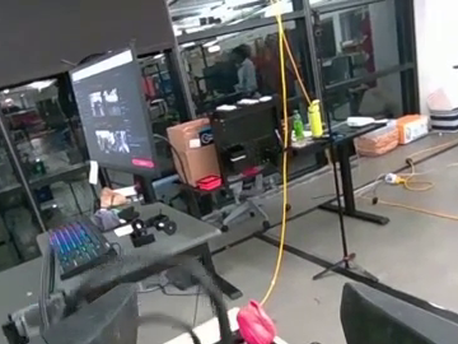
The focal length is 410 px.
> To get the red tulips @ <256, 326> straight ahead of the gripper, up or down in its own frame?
down
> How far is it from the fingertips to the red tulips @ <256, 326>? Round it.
0.34 meters
